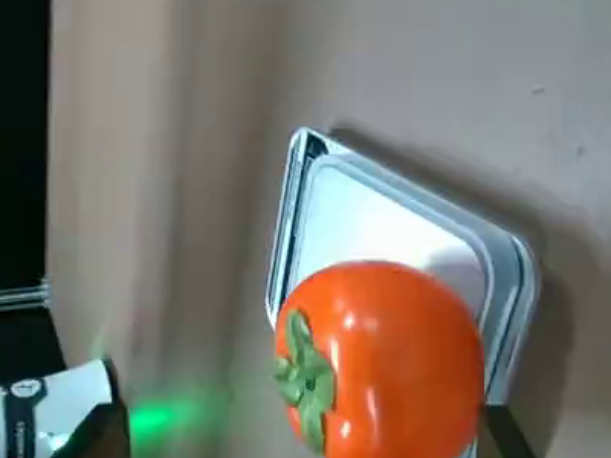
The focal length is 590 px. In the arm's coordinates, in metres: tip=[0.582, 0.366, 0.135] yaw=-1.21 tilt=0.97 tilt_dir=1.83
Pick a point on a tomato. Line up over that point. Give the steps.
Tomato: pixel (379, 356)
Where the gripper would land: (602, 331)
Gap right in the image ≈ -0.023 m
Gap up in the image ≈ 0.001 m
Image right, in the arm's axes = (cos(yaw), sin(yaw)) = (cos(-1.21), sin(-1.21)) = (0.353, -0.936)
Image up, in the arm's axes = (-sin(yaw), cos(yaw)) = (0.936, 0.353)
Move = gap right * image right + gap up * image up = -0.023 * (0.353, -0.936) + 0.001 * (0.936, 0.353) = (-0.007, 0.022) m
New position = tip + move = (0.582, 0.366) + (-0.007, 0.022) = (0.575, 0.388) m
Length of the move = sqrt((-0.007)^2 + 0.022^2) = 0.023 m
Lined up before the move (within 0.02 m)? 0.023 >= 0.02, so no
